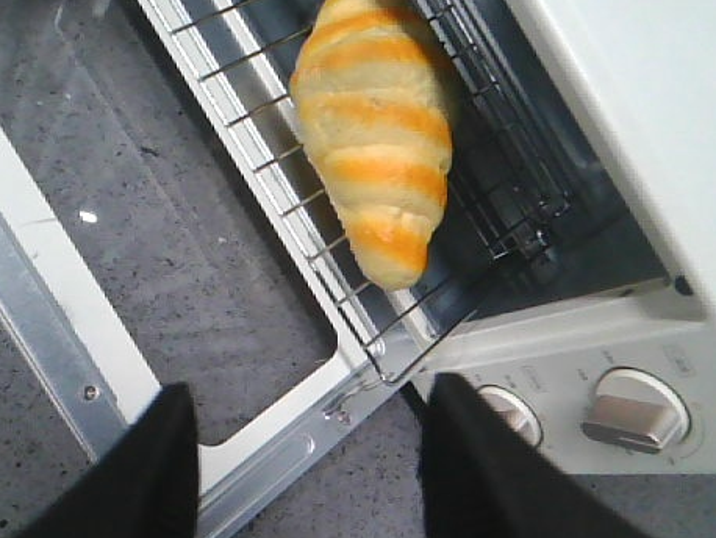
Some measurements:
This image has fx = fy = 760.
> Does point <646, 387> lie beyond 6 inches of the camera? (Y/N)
Y
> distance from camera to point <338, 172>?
12.6 inches
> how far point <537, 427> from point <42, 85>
11.1 inches
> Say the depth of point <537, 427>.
14.0 inches
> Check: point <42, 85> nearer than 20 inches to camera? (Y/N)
Y
